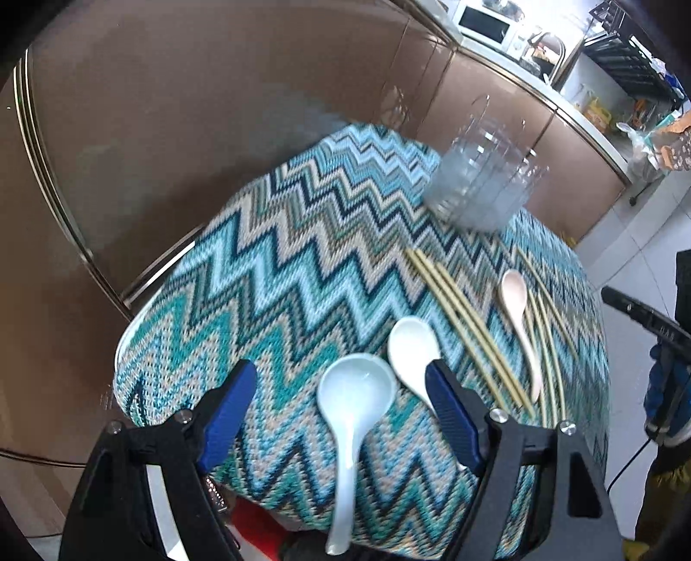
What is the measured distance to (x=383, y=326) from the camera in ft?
0.690

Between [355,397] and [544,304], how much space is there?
0.311 m

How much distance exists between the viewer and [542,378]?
8.65 inches

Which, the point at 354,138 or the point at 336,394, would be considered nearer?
the point at 336,394

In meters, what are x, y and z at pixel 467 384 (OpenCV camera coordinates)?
(0.107, 0.080, 0.198)

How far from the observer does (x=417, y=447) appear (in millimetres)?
162

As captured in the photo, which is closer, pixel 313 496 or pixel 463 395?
pixel 463 395

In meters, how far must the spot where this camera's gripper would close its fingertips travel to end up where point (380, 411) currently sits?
0.061

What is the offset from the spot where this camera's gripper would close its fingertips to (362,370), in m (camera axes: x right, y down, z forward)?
(0.014, 0.016, 0.035)

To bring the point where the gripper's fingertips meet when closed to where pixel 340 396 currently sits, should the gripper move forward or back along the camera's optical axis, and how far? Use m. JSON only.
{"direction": "forward", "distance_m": 0.030}

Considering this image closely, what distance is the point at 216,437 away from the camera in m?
0.069

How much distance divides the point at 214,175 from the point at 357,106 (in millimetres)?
311

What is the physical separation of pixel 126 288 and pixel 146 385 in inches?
4.73

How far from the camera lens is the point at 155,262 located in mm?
223

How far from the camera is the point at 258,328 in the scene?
0.183m

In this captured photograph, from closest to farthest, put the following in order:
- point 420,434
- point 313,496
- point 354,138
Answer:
point 313,496 < point 420,434 < point 354,138

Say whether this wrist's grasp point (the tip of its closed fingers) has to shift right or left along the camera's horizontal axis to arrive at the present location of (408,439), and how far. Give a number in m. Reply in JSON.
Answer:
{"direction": "right", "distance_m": 0.048}

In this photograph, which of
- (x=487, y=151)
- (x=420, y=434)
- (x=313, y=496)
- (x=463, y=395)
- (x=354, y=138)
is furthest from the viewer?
(x=354, y=138)

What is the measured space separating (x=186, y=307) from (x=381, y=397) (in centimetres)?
15.4

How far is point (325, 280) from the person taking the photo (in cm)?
22.2

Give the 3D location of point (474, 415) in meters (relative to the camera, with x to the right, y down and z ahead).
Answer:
(0.044, 0.042, 0.074)

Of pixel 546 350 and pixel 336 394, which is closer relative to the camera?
pixel 336 394

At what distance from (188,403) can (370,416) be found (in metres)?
0.122

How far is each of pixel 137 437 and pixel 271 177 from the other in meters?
0.282

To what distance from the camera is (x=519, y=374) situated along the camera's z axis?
216mm

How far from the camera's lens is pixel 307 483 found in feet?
0.444

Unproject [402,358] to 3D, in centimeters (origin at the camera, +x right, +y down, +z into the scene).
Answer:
(4.5, 5.0, 18.7)
